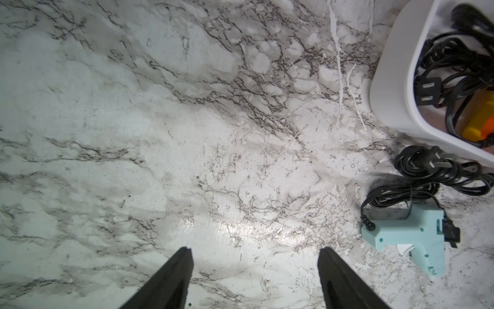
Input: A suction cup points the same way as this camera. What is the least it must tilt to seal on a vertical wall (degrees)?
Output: 81
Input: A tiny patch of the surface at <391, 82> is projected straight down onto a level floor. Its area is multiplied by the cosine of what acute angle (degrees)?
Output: 77
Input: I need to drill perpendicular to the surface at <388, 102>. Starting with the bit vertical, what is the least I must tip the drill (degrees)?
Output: 77
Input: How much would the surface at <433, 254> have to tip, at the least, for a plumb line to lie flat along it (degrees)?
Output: 86
